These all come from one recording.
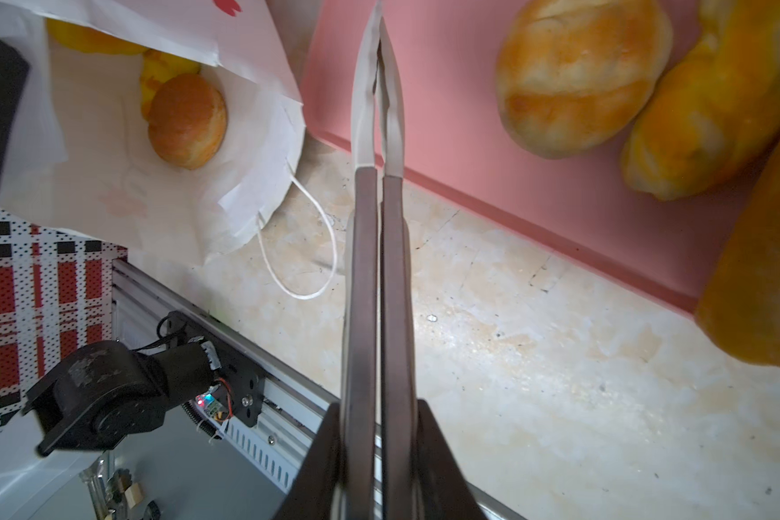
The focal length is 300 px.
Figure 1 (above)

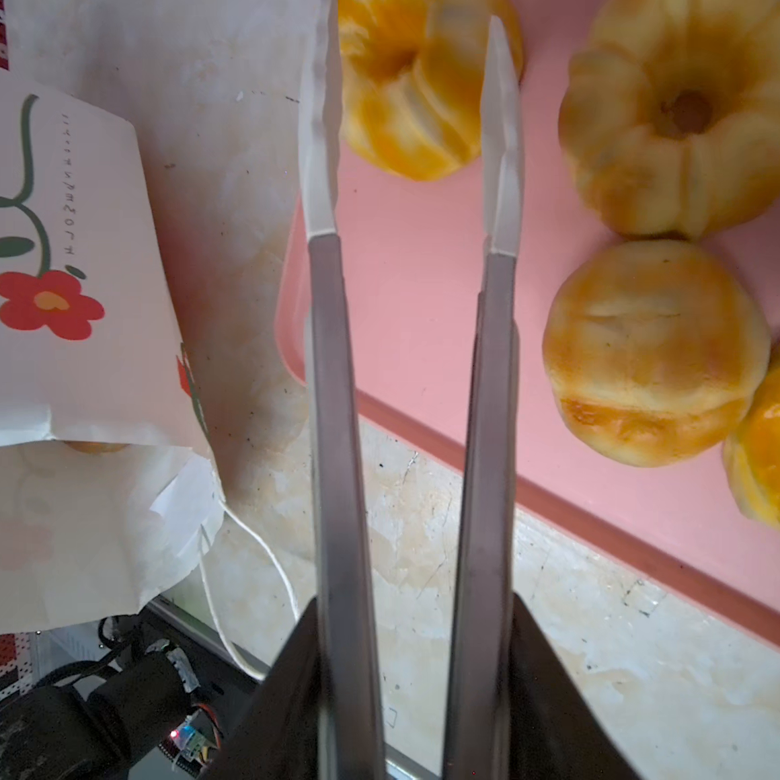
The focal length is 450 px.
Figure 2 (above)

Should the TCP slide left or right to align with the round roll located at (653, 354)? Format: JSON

{"answer": "right"}

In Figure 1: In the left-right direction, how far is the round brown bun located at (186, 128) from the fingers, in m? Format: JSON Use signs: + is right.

{"right_m": -0.182}

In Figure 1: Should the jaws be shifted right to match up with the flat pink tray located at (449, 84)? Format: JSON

{"answer": true}

